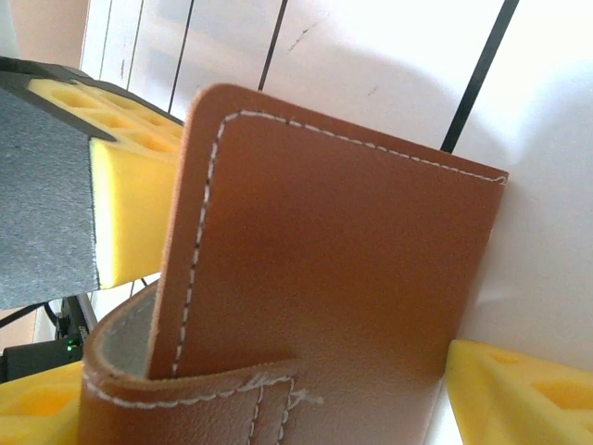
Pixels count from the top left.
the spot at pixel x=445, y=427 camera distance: 10 centimeters
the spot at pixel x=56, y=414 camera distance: 6 centimeters
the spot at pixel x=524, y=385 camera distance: 7 centimeters
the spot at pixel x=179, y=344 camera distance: 5 centimeters
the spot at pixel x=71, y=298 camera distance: 41 centimeters
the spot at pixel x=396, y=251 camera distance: 7 centimeters
